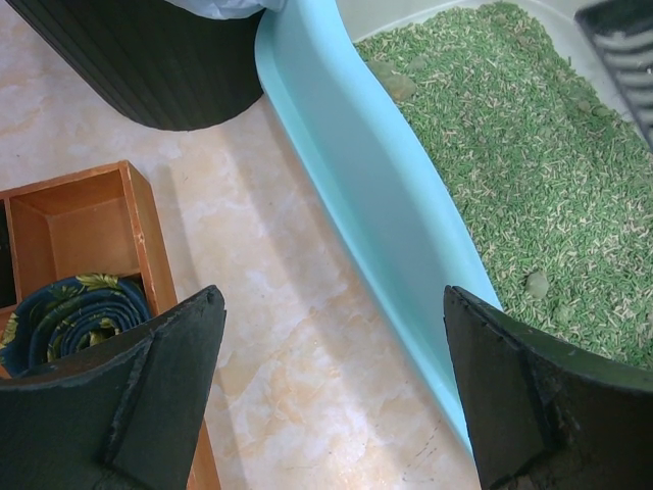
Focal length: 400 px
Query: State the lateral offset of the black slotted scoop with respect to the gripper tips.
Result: right: 14.3 cm
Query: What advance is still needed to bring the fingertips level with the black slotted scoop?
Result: approximately 13.4 cm
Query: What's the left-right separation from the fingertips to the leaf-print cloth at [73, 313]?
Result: left: 17.9 cm
